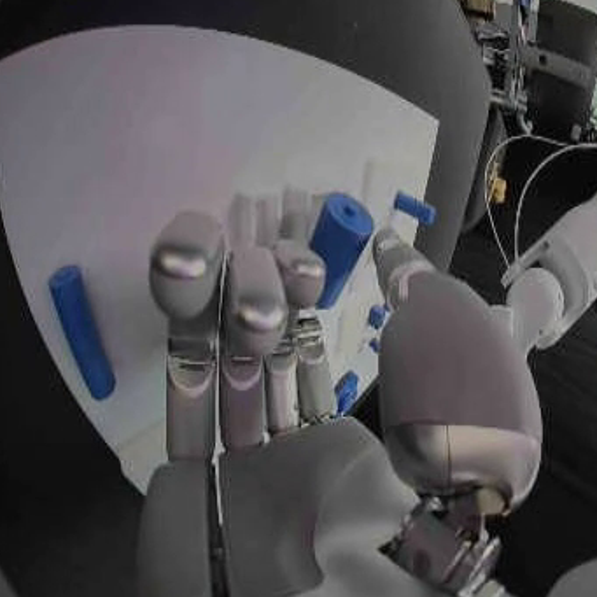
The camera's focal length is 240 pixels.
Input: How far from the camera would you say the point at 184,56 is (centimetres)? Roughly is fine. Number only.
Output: 8
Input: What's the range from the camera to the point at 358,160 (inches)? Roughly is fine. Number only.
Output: 7
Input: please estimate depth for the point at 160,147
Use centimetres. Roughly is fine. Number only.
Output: 9
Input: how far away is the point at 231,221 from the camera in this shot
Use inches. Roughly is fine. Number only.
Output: 5
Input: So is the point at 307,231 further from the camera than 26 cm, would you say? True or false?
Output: false
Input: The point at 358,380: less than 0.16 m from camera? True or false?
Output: false
